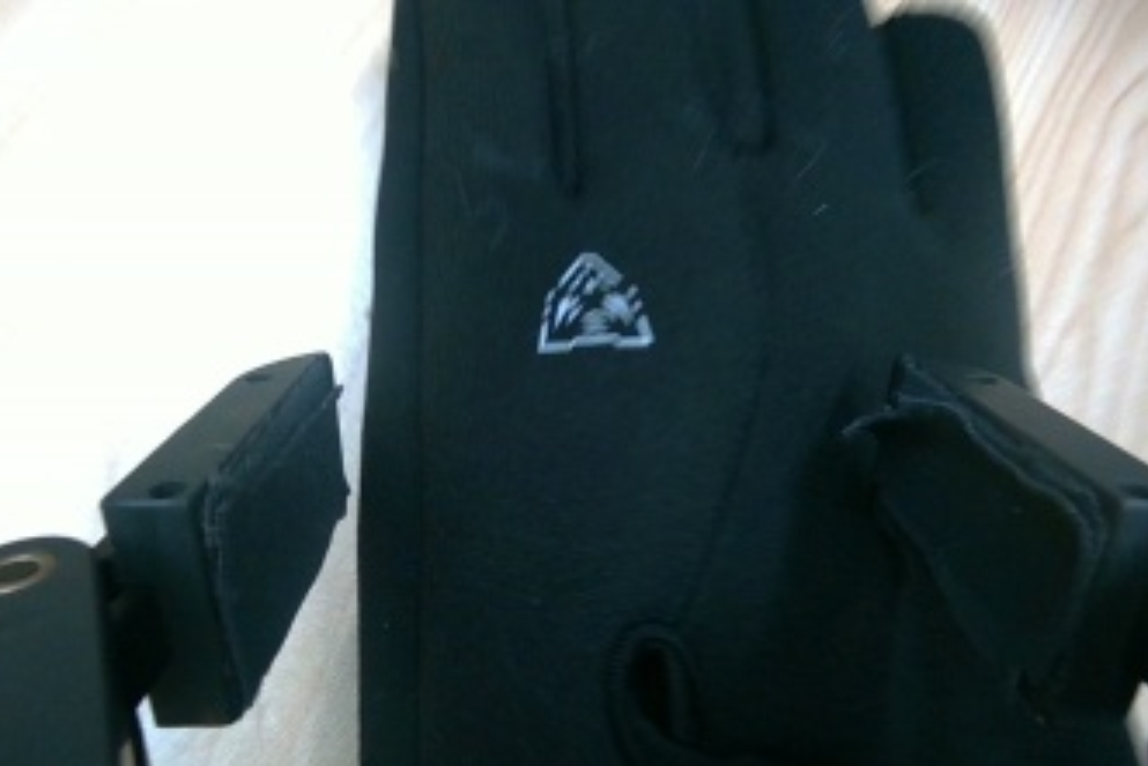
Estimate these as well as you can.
[INFO] the small white logo width across: 1.5 centimetres.
